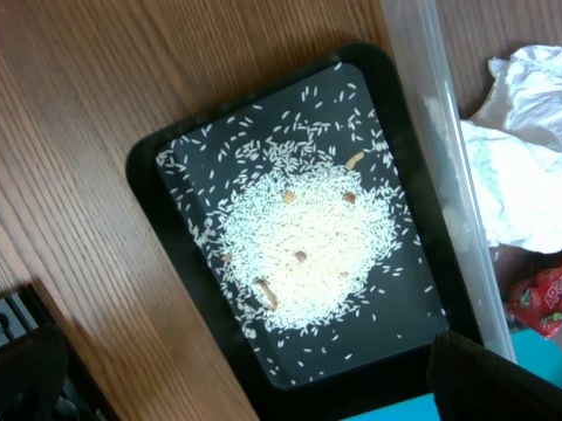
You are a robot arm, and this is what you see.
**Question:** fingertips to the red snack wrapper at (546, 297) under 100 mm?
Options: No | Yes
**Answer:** No

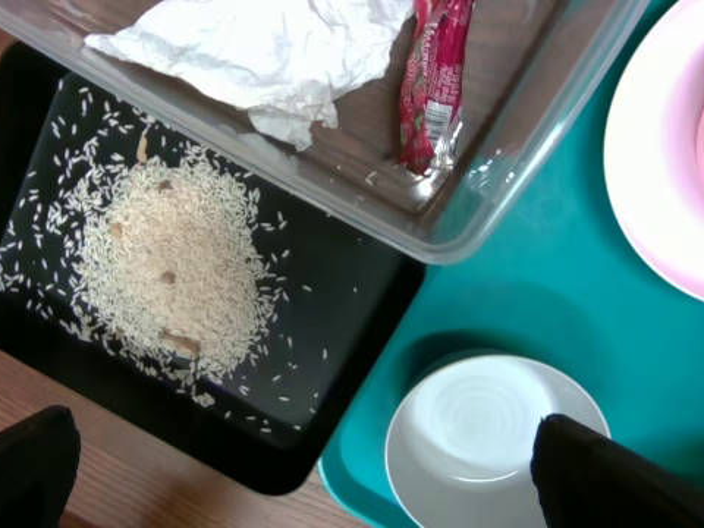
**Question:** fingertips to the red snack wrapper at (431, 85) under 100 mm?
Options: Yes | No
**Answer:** No

